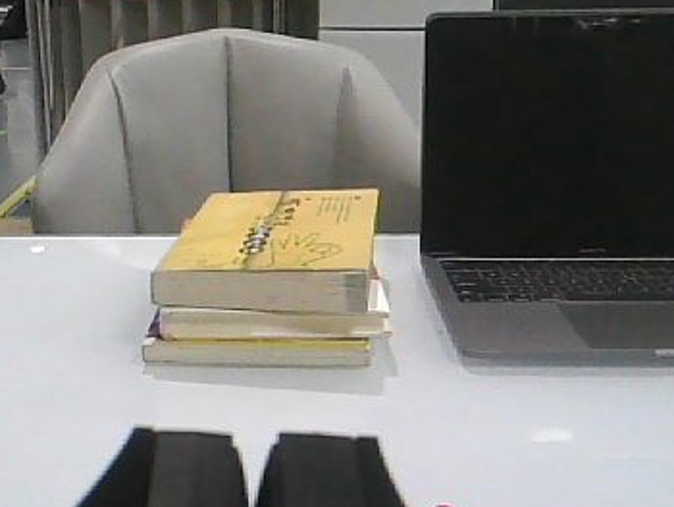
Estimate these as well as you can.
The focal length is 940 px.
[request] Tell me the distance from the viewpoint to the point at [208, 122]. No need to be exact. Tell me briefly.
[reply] The camera is 119 cm from the point at [208, 122].
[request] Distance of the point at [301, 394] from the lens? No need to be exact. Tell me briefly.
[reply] It's roughly 59 cm from the lens.
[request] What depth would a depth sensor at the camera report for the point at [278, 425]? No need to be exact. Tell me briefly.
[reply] 55 cm, roughly.
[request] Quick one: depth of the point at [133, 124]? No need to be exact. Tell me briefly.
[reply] 114 cm from the camera.
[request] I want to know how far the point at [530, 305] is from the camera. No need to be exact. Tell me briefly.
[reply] I'd say 72 cm.
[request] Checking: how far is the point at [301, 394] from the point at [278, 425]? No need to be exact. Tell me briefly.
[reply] Around 4 cm, point to point.
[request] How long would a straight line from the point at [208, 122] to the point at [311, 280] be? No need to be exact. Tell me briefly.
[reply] Best guess: 62 cm.
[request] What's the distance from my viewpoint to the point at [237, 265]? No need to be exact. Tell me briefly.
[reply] 63 cm from the camera.
